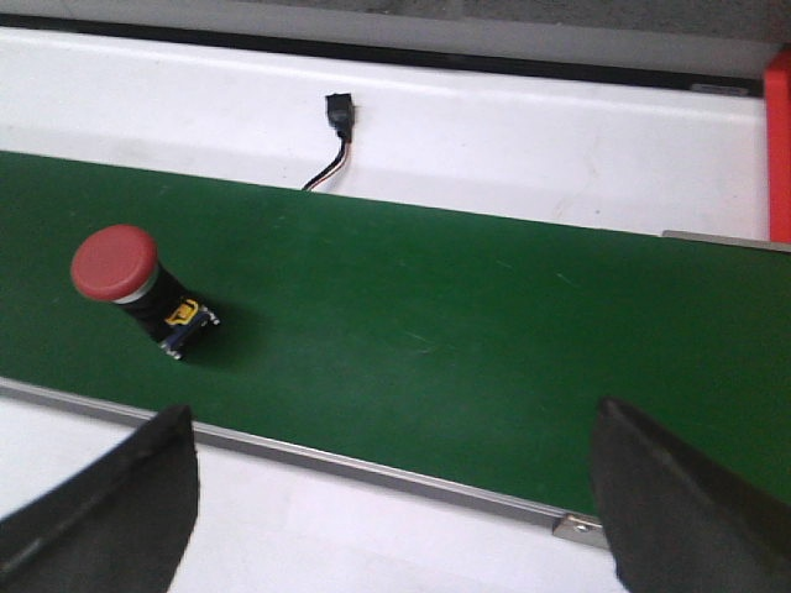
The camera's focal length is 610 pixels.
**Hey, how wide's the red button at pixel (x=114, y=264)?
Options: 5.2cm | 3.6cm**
3.6cm

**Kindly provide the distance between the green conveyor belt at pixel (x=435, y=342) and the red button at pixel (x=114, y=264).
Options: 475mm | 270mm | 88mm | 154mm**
154mm

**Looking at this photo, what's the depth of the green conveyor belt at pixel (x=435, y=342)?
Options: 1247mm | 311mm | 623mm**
311mm

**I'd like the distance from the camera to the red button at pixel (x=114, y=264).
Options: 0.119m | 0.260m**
0.260m

